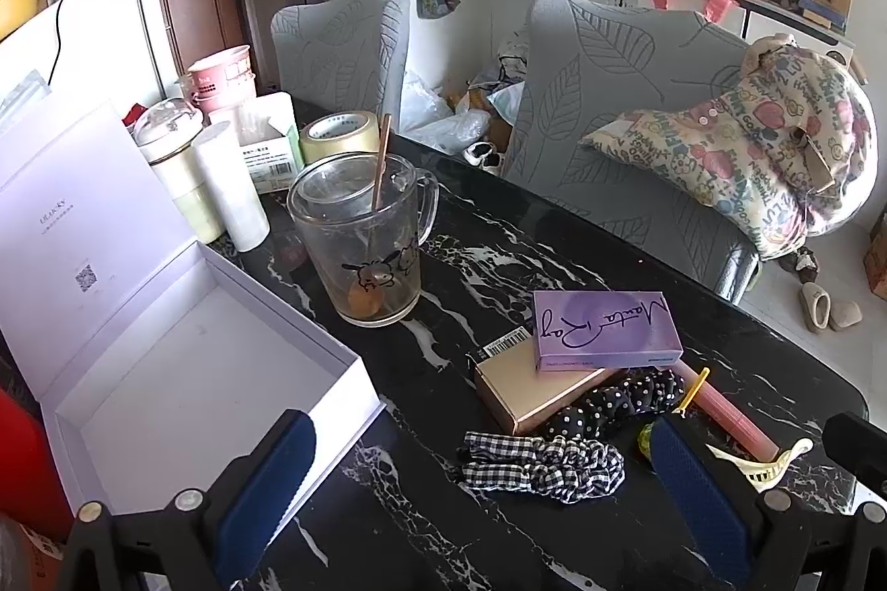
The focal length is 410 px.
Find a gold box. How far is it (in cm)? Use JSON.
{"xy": [540, 393], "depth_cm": 22.4}
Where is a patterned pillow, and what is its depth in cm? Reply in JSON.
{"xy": [765, 148], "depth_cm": 33.2}
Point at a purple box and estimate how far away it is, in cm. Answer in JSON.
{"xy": [607, 330], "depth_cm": 23.2}
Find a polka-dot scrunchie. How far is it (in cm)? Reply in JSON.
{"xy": [624, 400], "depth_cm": 23.3}
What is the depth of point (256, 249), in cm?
37.4
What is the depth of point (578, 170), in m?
0.539
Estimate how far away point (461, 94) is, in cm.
213.2
